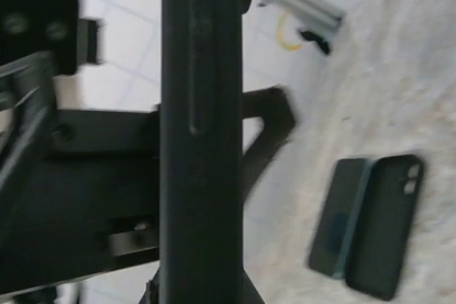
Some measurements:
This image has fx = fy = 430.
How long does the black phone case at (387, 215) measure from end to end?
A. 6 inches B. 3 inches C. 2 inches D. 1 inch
A. 6 inches

